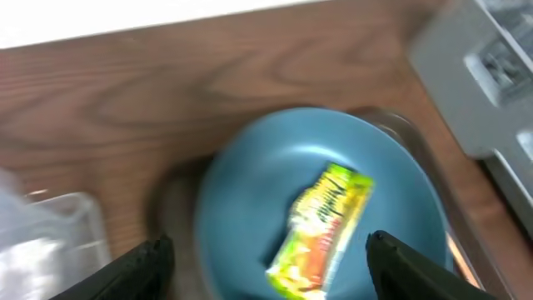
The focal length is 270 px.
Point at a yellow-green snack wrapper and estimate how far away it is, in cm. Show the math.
Location: (328, 207)
Edges: (290, 220), (345, 245)
Size in pixels = √((345 − 290)² + (245 − 220)²) = 60 px
Physical size ≈ 5.3 cm
Depth = focal length × physical size / size in pixels = 270 × 5.3 / 60 = 23.9 cm
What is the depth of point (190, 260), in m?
0.234
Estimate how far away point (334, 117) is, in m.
0.254
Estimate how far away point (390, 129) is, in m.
0.314
